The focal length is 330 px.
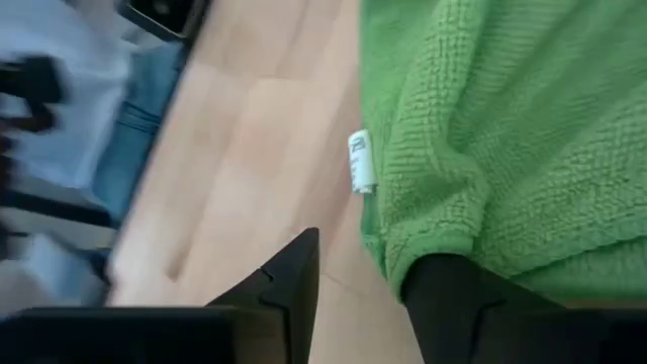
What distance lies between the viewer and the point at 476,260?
8.8cm

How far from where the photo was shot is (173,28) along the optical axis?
0.233m

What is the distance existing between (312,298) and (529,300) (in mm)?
50

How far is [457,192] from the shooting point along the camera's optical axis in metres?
0.087

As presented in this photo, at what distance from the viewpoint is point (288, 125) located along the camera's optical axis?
0.163 m

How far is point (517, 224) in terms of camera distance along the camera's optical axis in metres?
0.085

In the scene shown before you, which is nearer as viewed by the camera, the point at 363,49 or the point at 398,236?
the point at 398,236

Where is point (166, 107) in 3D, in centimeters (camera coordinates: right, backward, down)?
(-12.4, -25.4, -6.0)

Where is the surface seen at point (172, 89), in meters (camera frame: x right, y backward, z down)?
(-0.119, -0.253, -0.074)

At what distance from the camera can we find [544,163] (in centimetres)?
8.8

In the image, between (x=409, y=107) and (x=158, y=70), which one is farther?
(x=158, y=70)

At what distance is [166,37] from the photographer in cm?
23.5

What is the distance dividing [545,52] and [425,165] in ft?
0.160

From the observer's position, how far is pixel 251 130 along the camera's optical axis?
181 millimetres

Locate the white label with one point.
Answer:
(361, 163)

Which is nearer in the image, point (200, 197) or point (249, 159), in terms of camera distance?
point (249, 159)

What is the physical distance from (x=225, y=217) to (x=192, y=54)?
0.469ft

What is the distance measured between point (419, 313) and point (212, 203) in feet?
0.451
